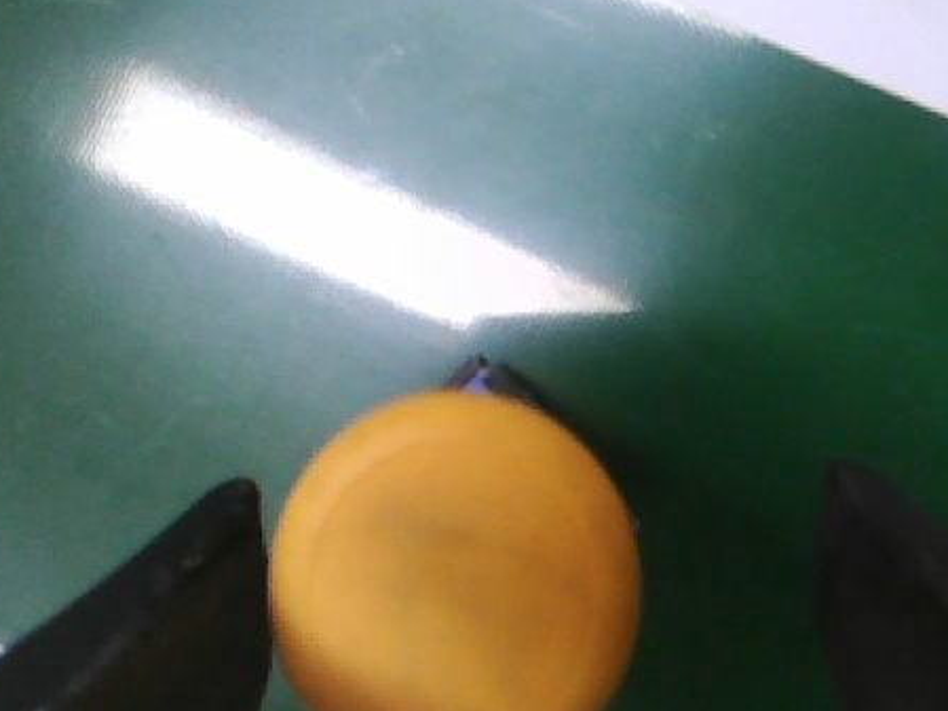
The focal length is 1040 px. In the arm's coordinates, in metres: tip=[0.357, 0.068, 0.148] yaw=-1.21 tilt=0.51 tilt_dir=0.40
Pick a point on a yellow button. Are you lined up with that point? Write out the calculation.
Yellow button: pixel (454, 568)
Spot straight below the gripper: (563, 554)
Error right in the picture ≈ -0.009 m
Error up in the picture ≈ 0.002 m
Picture right, in the arm's axes = (cos(yaw), sin(yaw)) = (cos(-1.21), sin(-1.21)) = (0.353, -0.936)
Picture up, in the arm's axes = (-sin(yaw), cos(yaw)) = (0.936, 0.353)
Move = error right × picture right + error up × picture up = -0.009 × (0.353, -0.936) + 0.002 × (0.936, 0.353) = (-0.001, 0.009) m
Target = tip + move = (0.357, 0.068) + (-0.001, 0.009) = (0.356, 0.077) m
Length of the move = √((-0.001)² + 0.009²) = 0.009 m
Lined up (within 0.02 m)? 0.009 < 0.02, so yes
